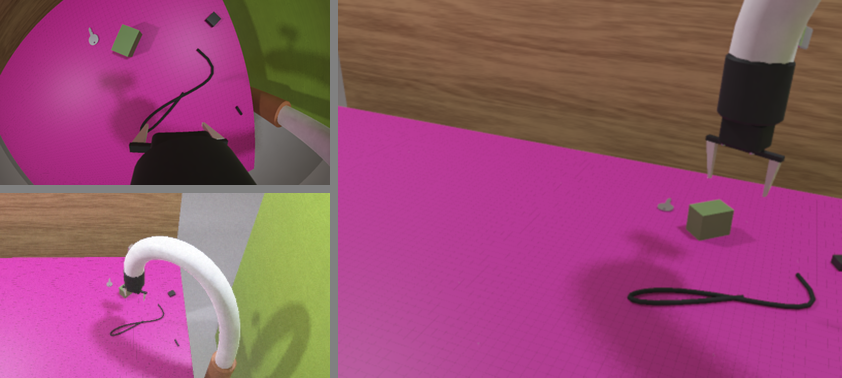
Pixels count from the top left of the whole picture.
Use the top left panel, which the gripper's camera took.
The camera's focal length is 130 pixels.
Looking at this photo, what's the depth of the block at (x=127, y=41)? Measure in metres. approximately 0.226 metres
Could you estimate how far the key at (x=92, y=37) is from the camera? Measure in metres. approximately 0.256 metres
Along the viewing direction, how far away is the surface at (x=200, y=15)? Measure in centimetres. approximately 25.4 centimetres
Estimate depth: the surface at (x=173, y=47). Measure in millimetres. approximately 270 millimetres
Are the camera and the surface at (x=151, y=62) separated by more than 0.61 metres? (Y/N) N
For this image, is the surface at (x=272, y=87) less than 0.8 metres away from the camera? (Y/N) Y
